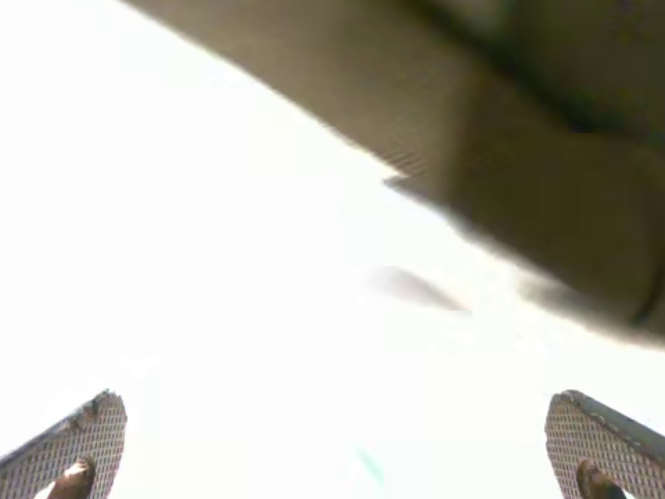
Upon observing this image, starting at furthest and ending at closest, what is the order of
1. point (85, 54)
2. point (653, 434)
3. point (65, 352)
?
point (65, 352) → point (85, 54) → point (653, 434)

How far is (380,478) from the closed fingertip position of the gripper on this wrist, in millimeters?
96

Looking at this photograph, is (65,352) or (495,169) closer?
(495,169)

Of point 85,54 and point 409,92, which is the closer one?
point 409,92

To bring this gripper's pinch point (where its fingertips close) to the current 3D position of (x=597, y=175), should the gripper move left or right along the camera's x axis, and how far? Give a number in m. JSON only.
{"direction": "right", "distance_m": 0.050}

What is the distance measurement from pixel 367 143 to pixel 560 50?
0.122ft

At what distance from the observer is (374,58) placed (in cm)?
8.4

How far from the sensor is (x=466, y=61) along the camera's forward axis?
0.266ft

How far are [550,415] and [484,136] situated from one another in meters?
0.060

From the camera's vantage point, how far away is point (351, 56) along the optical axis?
8.4 centimetres

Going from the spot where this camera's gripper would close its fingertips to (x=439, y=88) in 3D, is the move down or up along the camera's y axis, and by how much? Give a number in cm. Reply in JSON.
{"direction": "up", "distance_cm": 6.5}

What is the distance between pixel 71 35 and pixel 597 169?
0.117 meters

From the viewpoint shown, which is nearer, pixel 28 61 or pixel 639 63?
pixel 639 63

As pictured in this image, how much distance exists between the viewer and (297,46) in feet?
0.281

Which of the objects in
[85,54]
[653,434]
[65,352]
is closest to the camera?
[653,434]

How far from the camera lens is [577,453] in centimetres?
8.4

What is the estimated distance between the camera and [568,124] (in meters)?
0.082

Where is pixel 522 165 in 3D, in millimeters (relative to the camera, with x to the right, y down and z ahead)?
(37, -16, 86)

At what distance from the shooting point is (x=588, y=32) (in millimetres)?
74

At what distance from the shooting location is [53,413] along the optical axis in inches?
8.60

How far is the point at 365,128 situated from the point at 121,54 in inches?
2.38

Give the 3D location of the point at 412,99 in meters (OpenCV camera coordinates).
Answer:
(0.015, -0.029, 0.085)

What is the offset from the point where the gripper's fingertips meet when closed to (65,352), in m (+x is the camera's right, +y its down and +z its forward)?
(-0.110, 0.008, 0.089)

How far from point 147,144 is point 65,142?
0.026 metres

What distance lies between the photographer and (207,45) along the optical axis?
0.090 metres

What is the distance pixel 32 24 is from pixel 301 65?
0.069 meters

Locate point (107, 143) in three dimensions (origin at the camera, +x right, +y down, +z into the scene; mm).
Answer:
(-59, -28, 118)
